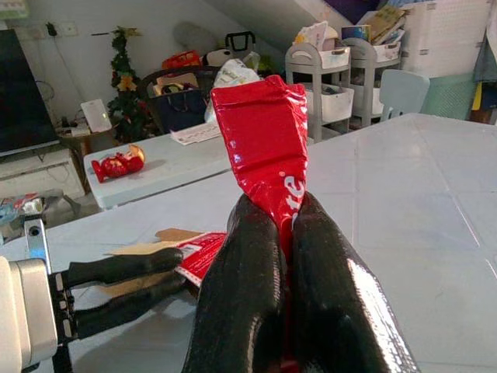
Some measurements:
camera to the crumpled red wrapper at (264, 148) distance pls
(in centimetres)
Looks like 8.8 centimetres.
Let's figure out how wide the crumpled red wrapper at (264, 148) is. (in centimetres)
2.1 centimetres or so.
